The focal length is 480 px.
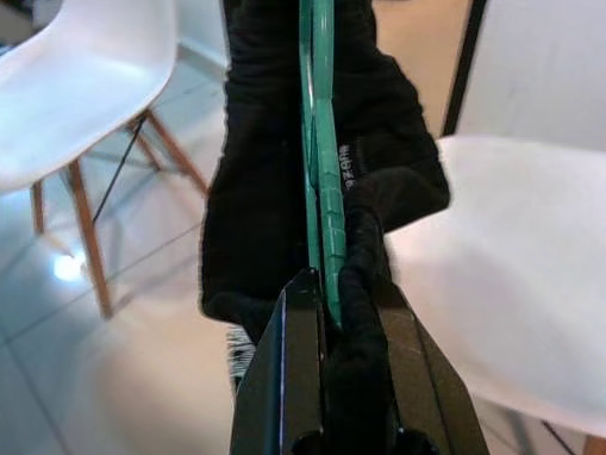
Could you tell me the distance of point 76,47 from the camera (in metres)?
0.924

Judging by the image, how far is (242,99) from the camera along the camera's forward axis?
0.160 m

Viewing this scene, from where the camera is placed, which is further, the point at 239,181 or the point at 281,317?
the point at 239,181

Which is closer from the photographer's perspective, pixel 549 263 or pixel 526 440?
pixel 549 263

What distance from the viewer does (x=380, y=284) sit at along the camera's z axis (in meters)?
0.089

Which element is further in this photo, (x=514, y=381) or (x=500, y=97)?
(x=500, y=97)

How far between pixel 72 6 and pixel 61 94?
20.8cm

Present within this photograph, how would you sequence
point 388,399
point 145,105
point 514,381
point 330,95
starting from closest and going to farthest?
point 388,399 < point 330,95 < point 514,381 < point 145,105

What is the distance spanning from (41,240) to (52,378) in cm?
39.0

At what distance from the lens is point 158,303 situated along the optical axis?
103.3 cm

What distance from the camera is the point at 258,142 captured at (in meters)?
0.154

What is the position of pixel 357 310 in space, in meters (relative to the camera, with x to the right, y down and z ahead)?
(0.009, 0.014, 0.081)

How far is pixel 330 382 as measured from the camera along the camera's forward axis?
72 mm

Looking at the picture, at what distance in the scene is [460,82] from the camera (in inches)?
37.31

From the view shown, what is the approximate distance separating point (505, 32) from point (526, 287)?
20.59 inches

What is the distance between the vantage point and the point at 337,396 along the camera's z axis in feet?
0.232

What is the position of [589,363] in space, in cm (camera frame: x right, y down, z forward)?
(29.4, 14.0, 49.8)

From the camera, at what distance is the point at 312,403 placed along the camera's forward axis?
0.226 ft

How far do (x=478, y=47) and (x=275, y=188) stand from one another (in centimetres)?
87.7

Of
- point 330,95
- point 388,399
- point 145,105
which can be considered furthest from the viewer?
point 145,105

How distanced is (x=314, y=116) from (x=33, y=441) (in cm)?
95.8

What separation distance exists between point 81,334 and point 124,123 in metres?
0.469

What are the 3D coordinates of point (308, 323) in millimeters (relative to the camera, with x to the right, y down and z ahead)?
(1, 16, 81)
